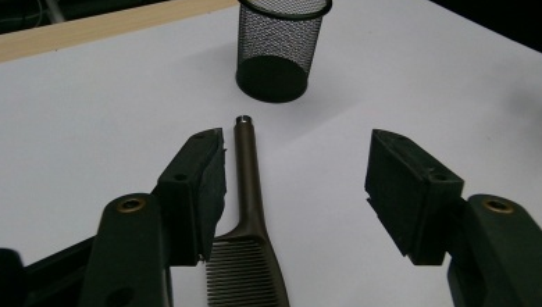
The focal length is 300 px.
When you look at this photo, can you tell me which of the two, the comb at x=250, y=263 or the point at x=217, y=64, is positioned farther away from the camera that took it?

point at x=217, y=64

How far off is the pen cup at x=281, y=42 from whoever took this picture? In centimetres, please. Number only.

27.3

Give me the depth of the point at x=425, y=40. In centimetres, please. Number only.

45.8

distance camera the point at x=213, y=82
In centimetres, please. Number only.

33.8

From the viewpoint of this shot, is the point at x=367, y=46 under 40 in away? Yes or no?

Yes.

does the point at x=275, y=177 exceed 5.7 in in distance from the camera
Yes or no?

Yes.

